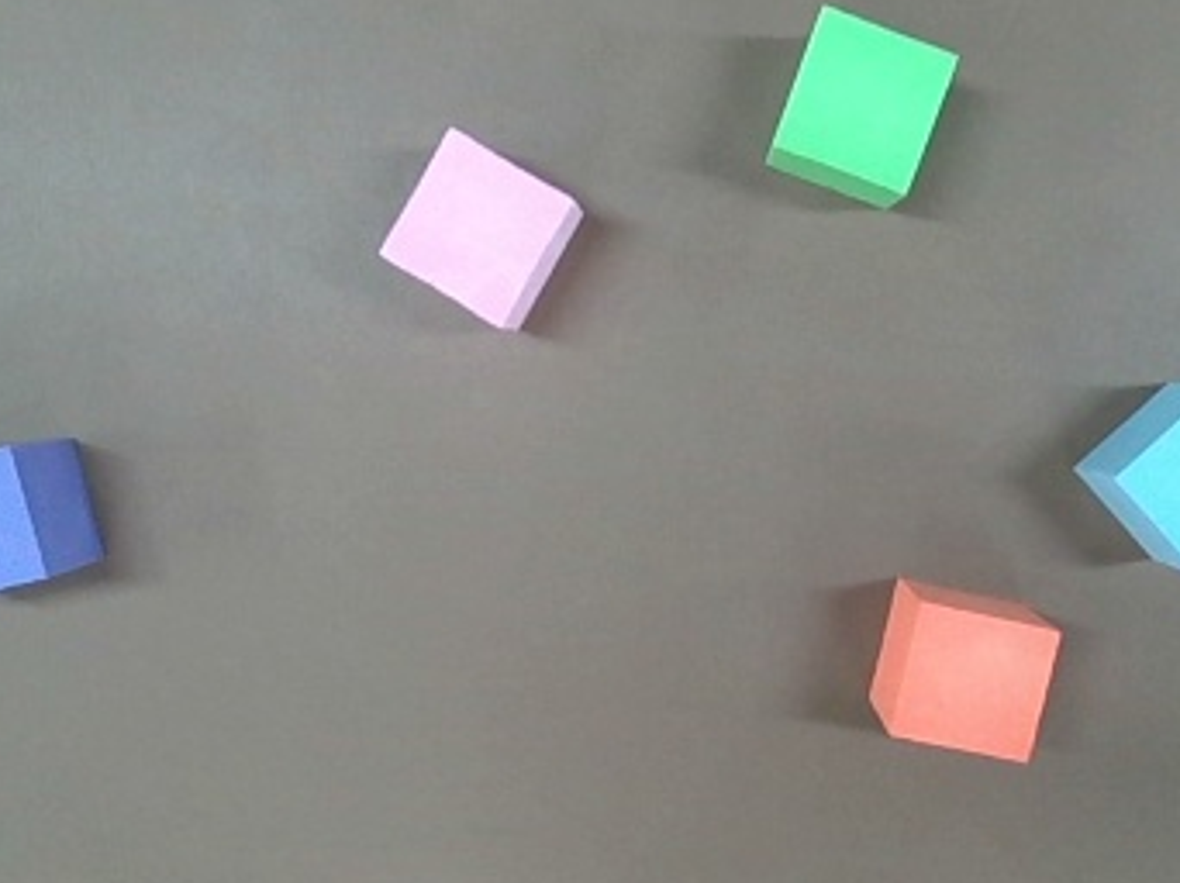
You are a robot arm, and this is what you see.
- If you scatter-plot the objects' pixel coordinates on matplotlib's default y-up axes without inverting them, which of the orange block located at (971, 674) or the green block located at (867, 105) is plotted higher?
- the orange block
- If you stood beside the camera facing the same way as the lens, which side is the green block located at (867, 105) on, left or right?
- right
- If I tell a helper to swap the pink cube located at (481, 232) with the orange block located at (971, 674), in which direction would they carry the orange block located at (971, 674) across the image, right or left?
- left
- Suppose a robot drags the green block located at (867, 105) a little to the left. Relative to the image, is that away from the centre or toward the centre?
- toward the centre
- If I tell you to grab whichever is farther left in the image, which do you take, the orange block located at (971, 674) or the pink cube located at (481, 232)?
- the pink cube
